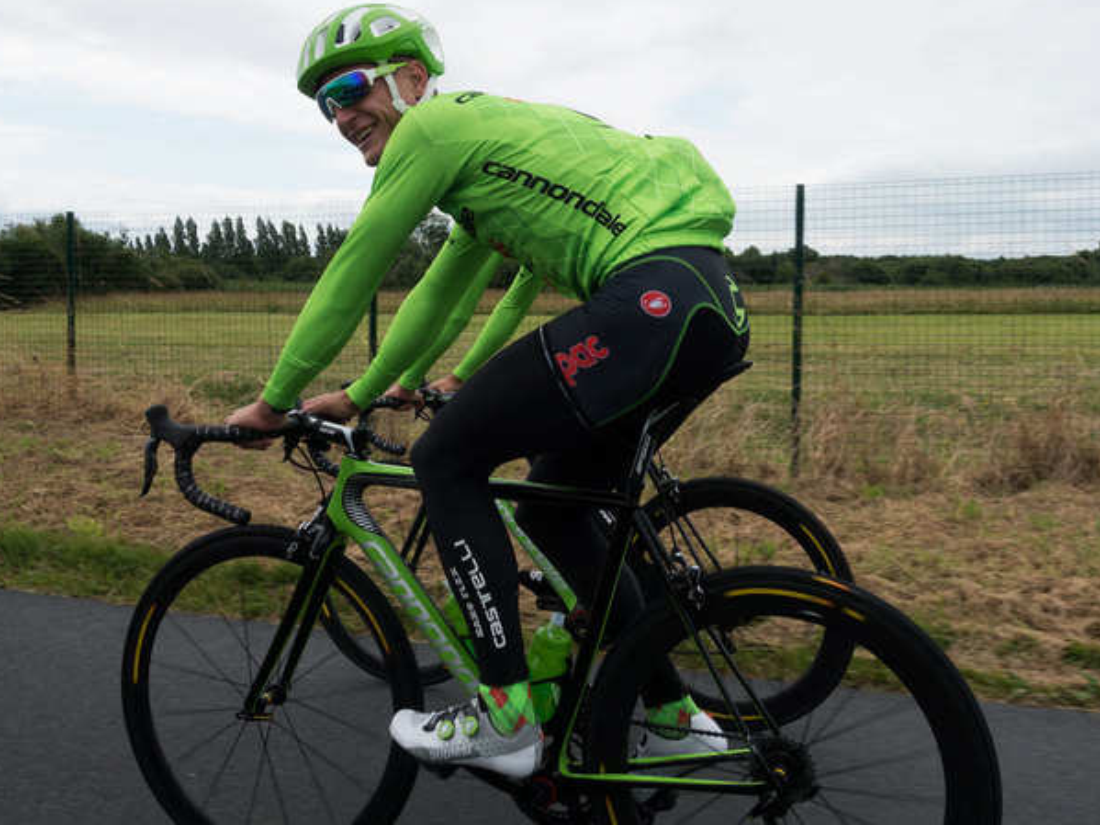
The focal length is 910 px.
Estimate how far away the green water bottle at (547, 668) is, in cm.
230.9
